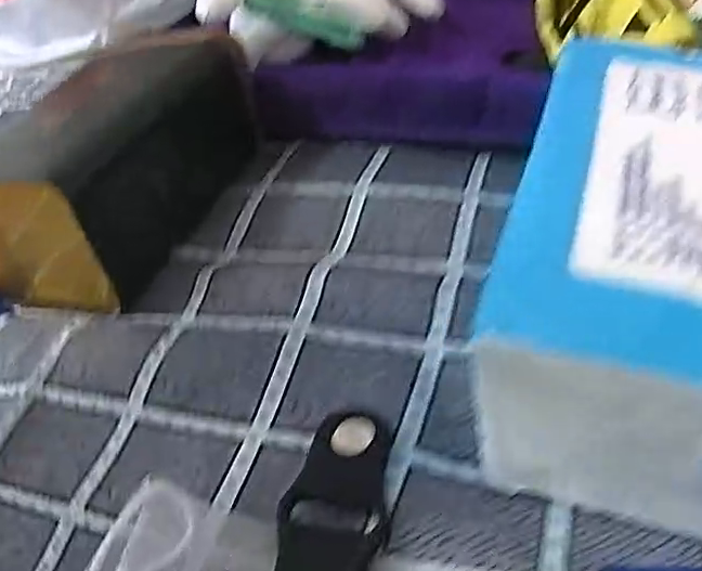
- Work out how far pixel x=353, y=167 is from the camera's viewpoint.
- The depth is 277 millimeters.
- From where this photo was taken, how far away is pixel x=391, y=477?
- Maybe 163 millimeters.
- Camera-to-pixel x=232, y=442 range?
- I'd say 180 millimeters.
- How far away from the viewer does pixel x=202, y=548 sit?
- Pixel x=202, y=548 sits about 155 millimeters away.
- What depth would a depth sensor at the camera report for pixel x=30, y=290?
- Maybe 243 millimeters.
